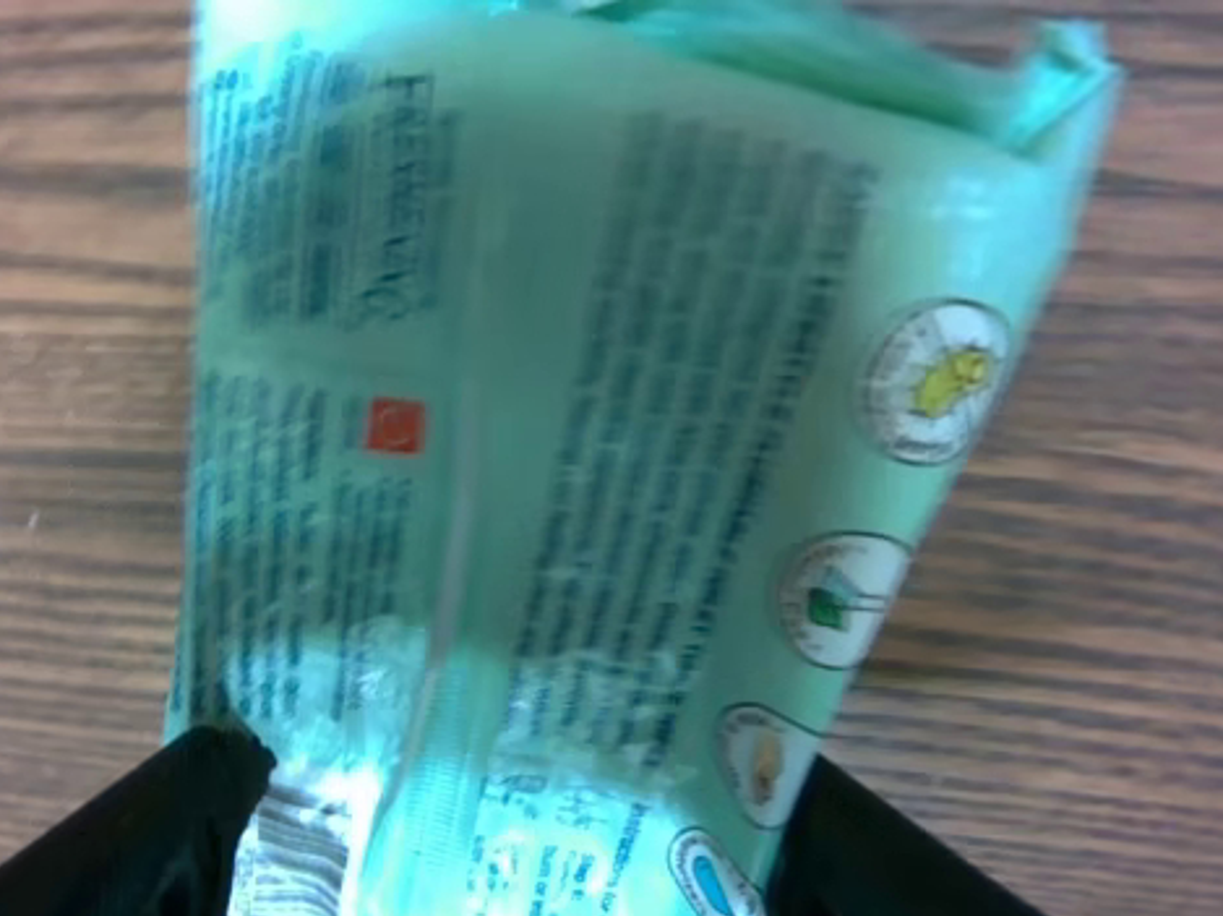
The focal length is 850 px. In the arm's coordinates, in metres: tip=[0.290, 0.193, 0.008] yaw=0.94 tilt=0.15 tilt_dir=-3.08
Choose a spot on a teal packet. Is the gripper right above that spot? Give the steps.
Teal packet: at (640, 246)
Going straight down, the gripper lands at: (499, 777)
Error right in the picture ≈ 0.013 m
Error up in the picture ≈ 0.057 m
Picture right, in the arm's axes = (cos(yaw), sin(yaw)) = (cos(0.94), sin(0.94)) = (0.590, 0.808)
Picture up, in the arm's axes = (-sin(yaw), cos(yaw)) = (-0.808, 0.590)
Move = error right * picture right + error up * picture up = 0.013 * (0.590, 0.808) + 0.057 * (-0.808, 0.590) = (-0.038, 0.044) m
Target = tip + move = (0.290, 0.193) + (-0.038, 0.044) = (0.252, 0.237) m
Length of the move = sqrt((-0.038)^2 + 0.044^2) = 0.058 m
Lined up (within 0.02 m)? 0.058 >= 0.02, so no
